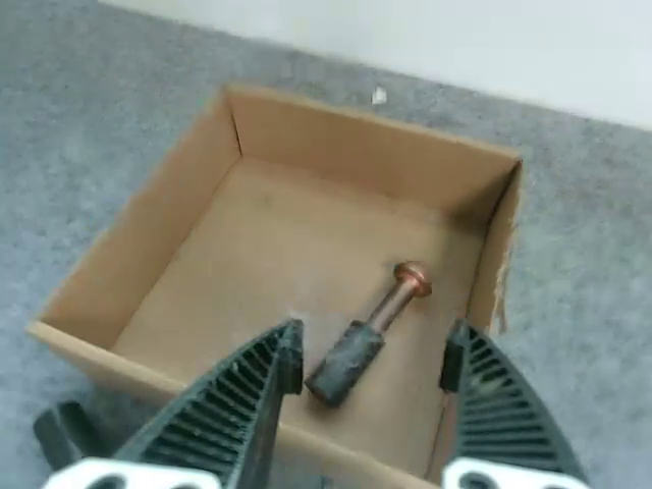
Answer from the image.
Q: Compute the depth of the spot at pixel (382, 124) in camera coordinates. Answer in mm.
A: Approximately 222 mm.
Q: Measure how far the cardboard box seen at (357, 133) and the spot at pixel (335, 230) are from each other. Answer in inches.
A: My estimate is 2.1 in.
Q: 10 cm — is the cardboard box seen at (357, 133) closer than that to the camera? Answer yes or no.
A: No.
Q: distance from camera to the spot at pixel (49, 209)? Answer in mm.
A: About 264 mm.
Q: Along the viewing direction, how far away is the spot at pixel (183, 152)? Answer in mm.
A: That's 222 mm.
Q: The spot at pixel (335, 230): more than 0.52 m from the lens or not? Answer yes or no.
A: No.
